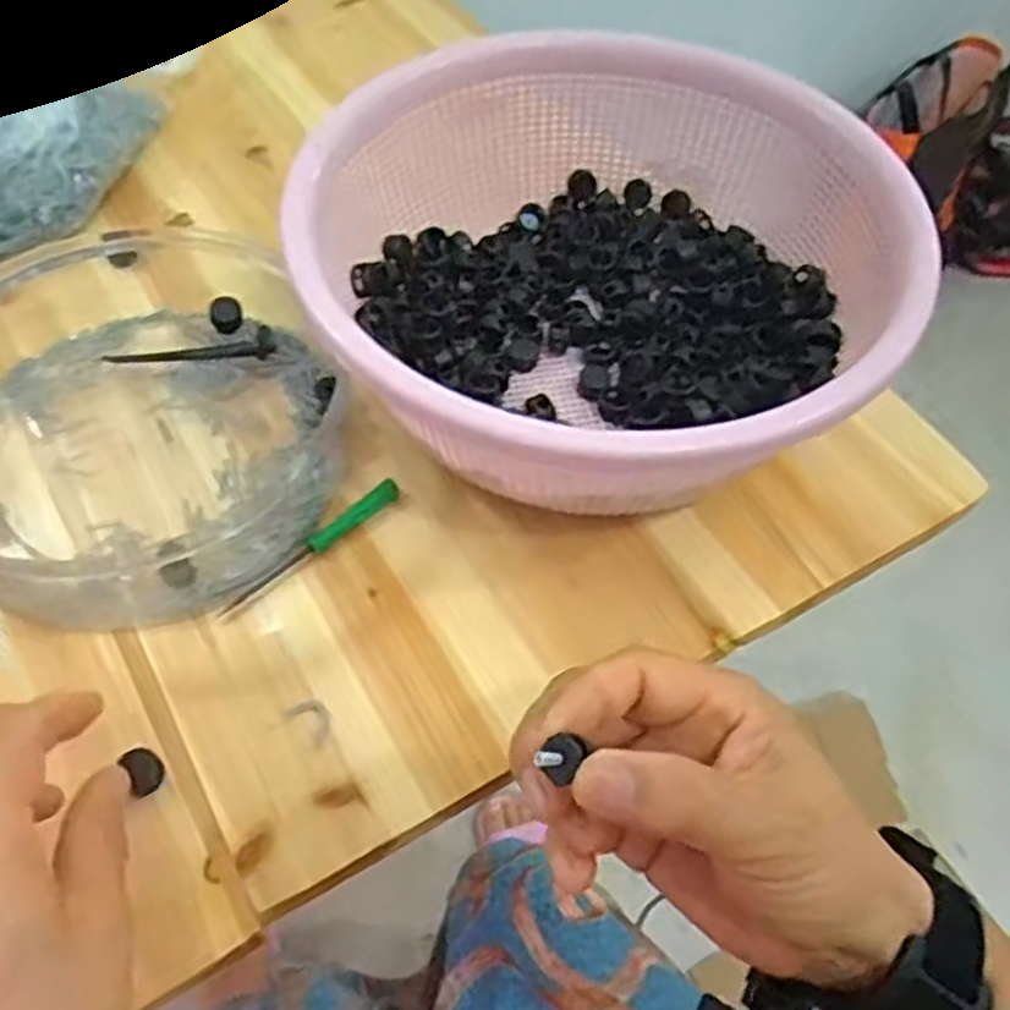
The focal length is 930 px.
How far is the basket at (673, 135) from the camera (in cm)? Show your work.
Edge pixels: (288, 272), (942, 272)
Physical span parallel to the image plane ≈ 30.6 cm
Span in the image = 942 - 288 = 654 px
Depth = focal length × physical span / span in the image = 930 × 30.6 / 654 = 43.5 cm
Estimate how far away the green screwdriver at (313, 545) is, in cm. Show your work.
Edge pixels: (218, 614), (399, 487)
Physical span parallel to the image plane ≈ 9.9 cm
Span in the image = √((399 - 218)² + (614 - 487)²) = 221 px
Depth = focal length × physical span / span in the image = 930 × 9.9 / 221 = 41.7 cm
